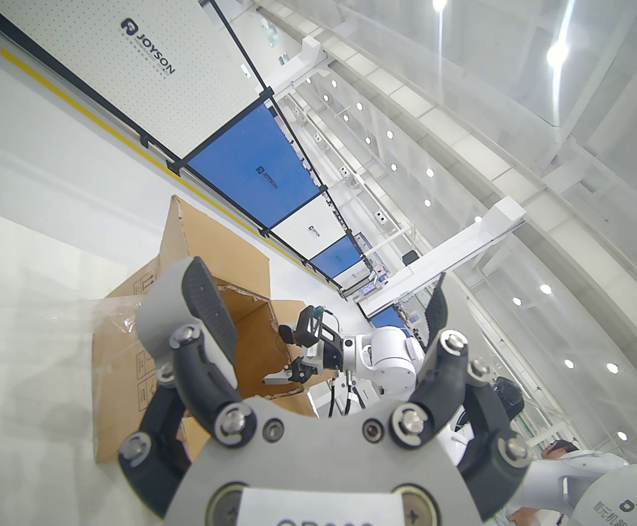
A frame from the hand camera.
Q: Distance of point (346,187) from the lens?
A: 9.03 m
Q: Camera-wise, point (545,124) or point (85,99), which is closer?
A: point (85,99)
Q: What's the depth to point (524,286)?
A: 7.62 m
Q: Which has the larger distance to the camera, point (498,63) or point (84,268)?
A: point (498,63)
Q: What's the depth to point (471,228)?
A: 7.45 m
